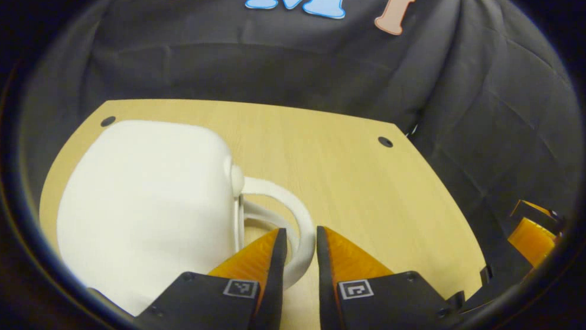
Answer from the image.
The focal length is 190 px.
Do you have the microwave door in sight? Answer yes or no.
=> No.
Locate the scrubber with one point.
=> Scrubber not found.
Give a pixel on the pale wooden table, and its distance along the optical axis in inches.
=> column 350, row 172, 17.6 in
